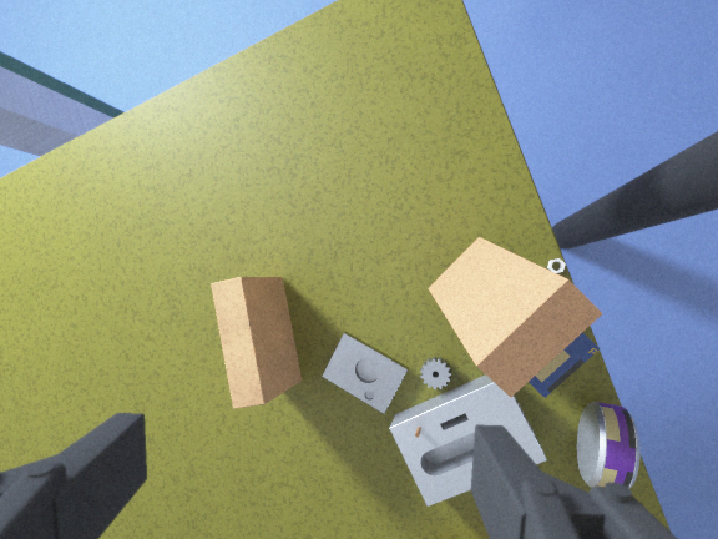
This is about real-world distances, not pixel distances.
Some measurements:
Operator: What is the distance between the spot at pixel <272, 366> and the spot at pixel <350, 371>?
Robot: 102 millimeters
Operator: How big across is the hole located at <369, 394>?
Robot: 12 millimeters
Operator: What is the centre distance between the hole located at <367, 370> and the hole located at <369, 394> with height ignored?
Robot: 31 millimeters
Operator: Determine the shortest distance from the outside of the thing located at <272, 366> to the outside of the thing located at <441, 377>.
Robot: 160 millimeters
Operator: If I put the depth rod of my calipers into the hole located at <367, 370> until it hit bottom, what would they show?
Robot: 11 millimeters
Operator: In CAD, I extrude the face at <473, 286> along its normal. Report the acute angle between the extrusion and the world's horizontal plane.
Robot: 18°
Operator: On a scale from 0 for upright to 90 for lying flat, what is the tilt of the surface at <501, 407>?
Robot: 90°
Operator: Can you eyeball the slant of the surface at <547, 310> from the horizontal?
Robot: 17°
